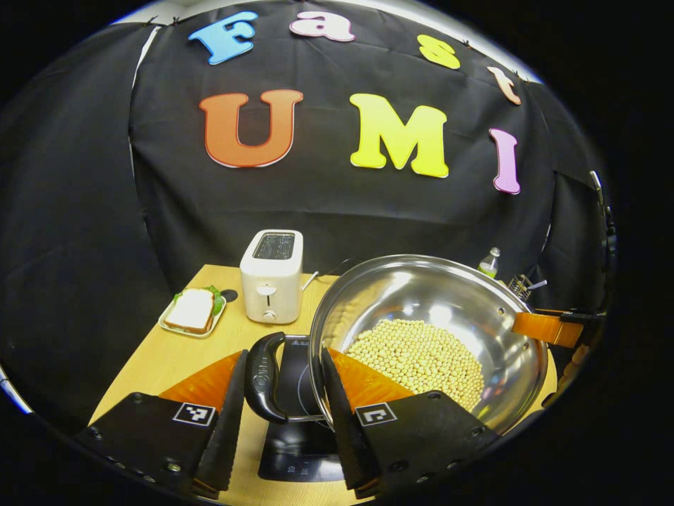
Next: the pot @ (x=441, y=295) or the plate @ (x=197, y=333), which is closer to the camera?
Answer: pot
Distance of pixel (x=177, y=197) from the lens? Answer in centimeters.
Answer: 55.0
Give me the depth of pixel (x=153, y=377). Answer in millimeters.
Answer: 237
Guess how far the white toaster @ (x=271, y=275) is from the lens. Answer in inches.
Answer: 15.4
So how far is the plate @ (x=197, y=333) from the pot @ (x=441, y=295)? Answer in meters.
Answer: 0.434
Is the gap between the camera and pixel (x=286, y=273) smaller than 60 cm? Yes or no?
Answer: Yes.
